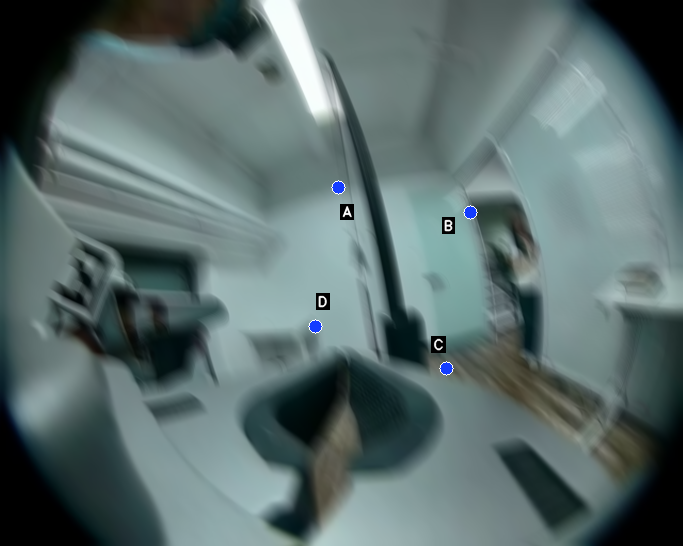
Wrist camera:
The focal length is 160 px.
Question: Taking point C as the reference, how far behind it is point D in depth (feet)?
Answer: 2.4

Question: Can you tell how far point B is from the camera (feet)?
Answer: 6.0

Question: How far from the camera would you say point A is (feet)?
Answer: 7.6

